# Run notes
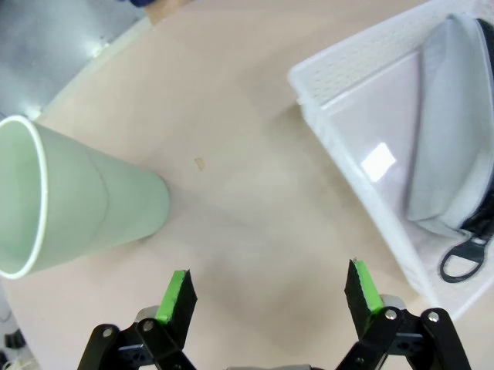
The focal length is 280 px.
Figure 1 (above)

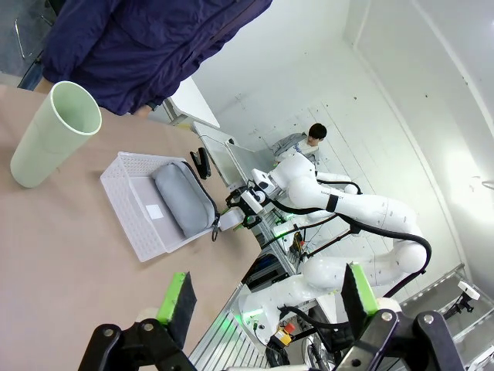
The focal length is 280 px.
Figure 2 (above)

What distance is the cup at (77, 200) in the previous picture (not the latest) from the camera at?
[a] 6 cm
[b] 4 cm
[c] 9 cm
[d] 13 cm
[d] 13 cm

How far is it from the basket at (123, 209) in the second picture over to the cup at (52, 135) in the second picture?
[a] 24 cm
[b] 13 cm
[a] 24 cm

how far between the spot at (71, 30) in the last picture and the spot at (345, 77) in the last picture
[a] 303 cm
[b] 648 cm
[a] 303 cm

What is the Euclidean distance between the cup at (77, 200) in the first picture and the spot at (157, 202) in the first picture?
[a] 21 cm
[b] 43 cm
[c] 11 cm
[c] 11 cm

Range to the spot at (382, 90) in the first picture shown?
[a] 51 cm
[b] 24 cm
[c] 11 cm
[b] 24 cm

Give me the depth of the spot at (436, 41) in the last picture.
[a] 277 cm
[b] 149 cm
[b] 149 cm

